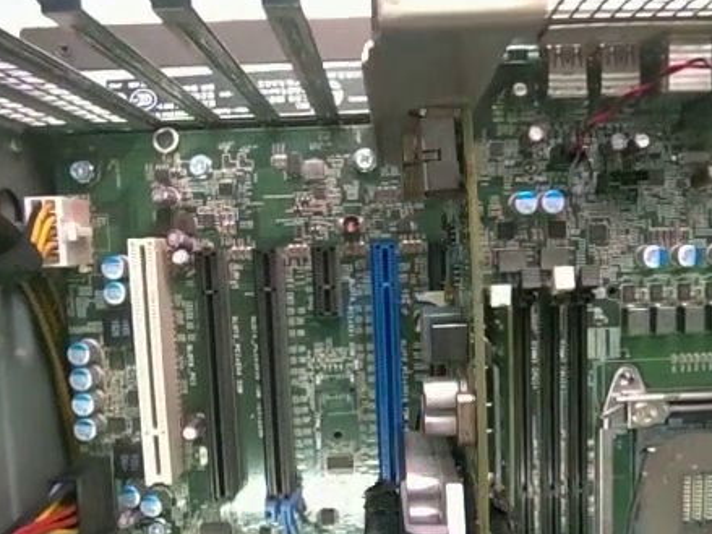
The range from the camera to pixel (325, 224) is 9.1 in.
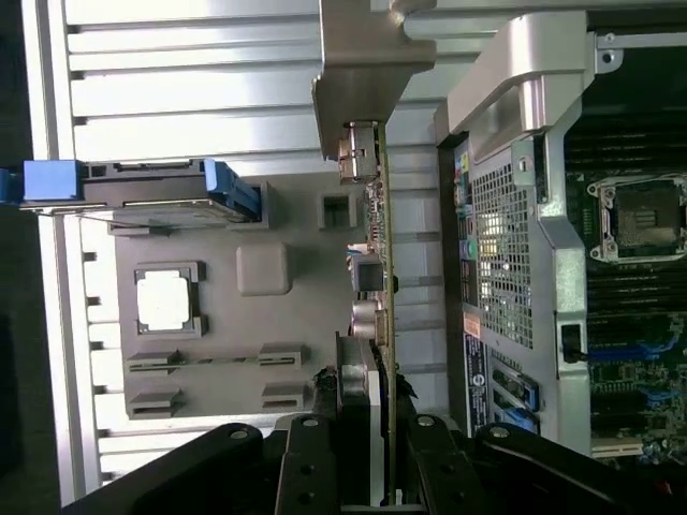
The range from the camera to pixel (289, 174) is 14.7 in.
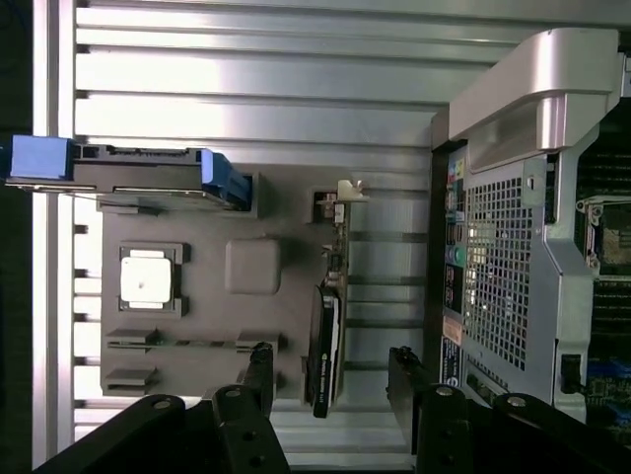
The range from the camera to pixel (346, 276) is 10.7 in.
